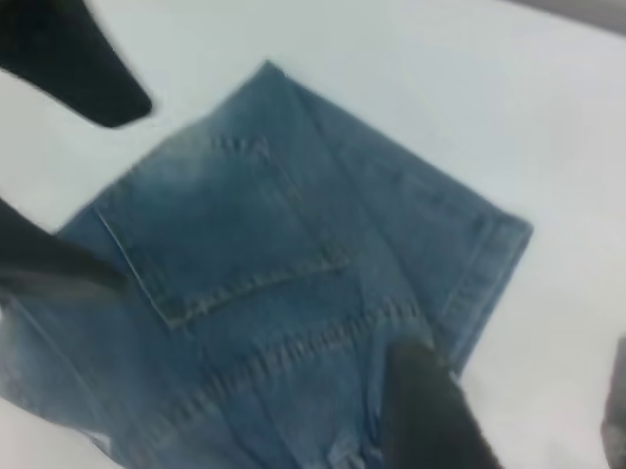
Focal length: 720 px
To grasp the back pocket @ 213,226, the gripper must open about 118 millimeters.
